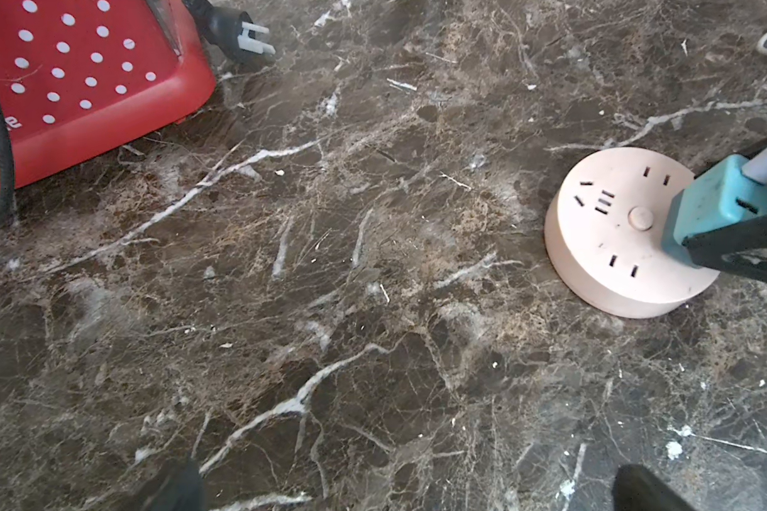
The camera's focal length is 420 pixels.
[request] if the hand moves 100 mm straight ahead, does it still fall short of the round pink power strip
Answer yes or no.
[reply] yes
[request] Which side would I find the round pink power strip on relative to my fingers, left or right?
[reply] right
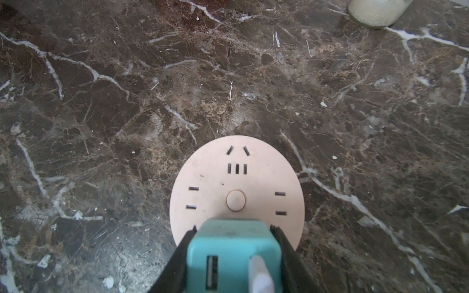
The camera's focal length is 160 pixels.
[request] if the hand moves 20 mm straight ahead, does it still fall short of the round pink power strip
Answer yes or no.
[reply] yes
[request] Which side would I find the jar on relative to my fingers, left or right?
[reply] right
